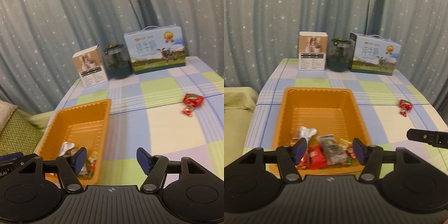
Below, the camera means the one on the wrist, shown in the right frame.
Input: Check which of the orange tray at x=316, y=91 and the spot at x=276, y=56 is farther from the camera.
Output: spot at x=276, y=56
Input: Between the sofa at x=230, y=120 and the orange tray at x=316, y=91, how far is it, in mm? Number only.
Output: 748
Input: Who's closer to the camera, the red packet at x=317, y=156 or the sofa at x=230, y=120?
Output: red packet
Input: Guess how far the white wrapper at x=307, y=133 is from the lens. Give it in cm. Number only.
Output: 31.7
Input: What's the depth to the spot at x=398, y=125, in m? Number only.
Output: 0.424
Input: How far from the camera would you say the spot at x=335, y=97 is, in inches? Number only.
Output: 16.4
